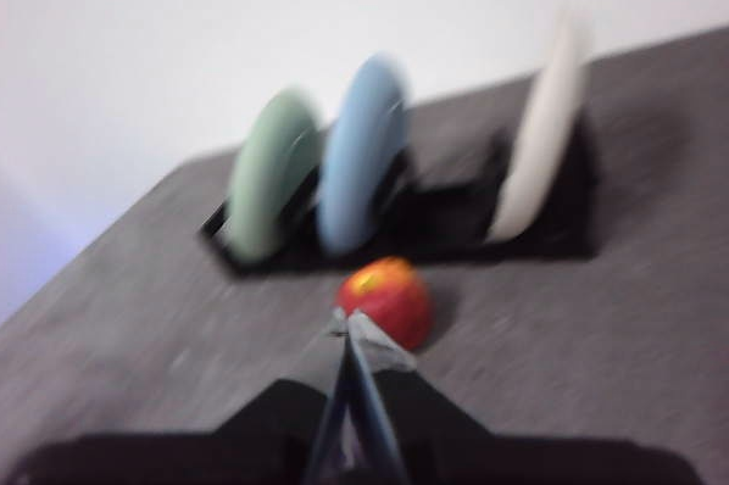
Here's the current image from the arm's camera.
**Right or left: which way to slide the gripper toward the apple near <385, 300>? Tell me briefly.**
Right, that's it.

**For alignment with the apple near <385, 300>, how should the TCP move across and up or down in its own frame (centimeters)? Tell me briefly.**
It's 2.8cm to the right and 13.0cm down.

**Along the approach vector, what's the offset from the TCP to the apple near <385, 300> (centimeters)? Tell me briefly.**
Still 24.5cm.

